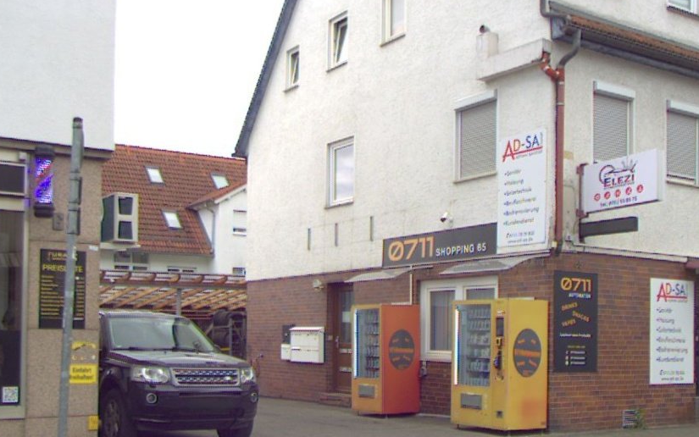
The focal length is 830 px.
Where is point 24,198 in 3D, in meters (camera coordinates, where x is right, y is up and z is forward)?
(-3.35, 0.20, 8.43)

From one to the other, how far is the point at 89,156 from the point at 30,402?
259cm

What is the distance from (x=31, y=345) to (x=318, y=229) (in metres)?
10.1

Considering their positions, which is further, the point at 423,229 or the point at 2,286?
the point at 423,229

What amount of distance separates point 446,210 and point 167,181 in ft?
99.8

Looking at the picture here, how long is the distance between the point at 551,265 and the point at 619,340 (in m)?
2.00

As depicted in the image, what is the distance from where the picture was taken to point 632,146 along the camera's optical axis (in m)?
14.5

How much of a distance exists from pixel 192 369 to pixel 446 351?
4.85 meters

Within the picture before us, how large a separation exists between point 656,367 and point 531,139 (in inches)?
172

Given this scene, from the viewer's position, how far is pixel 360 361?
1547 centimetres

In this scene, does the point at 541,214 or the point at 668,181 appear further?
the point at 668,181

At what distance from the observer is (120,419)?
9509 mm

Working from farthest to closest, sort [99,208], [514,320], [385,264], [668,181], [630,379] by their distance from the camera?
[385,264]
[668,181]
[630,379]
[514,320]
[99,208]

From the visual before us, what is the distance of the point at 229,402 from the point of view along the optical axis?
9813 mm

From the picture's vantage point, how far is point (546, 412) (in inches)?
503

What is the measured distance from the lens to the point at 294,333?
18.3m

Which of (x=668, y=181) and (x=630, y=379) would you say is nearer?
(x=630, y=379)

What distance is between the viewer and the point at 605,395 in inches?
534

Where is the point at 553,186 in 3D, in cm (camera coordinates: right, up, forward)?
(308, 44, 1315)

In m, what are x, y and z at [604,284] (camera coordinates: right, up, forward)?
(4.07, -1.06, 13.78)

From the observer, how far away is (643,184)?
12358 mm

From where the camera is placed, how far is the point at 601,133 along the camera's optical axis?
14174 mm

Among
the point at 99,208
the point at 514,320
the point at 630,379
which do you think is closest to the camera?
the point at 99,208
